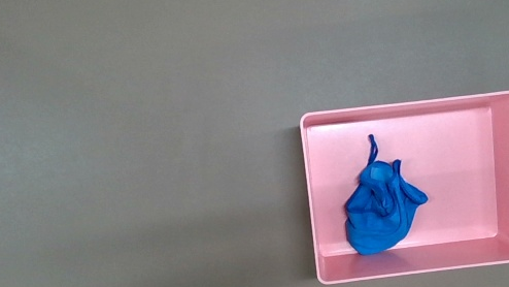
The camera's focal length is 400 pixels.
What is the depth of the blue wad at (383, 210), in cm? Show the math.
True size ≈ 15.5 cm
Opposite edges: (368, 254), (400, 162)
Size in pixels = √((400 − 368)² + (254 − 162)²) = 97 px
Distance from the camera = focal length × true size / size in pixels = 400 × 15.5 / 97 = 63.9 cm
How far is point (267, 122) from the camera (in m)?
0.635
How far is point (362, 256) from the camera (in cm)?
63.9
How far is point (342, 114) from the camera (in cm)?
56.4
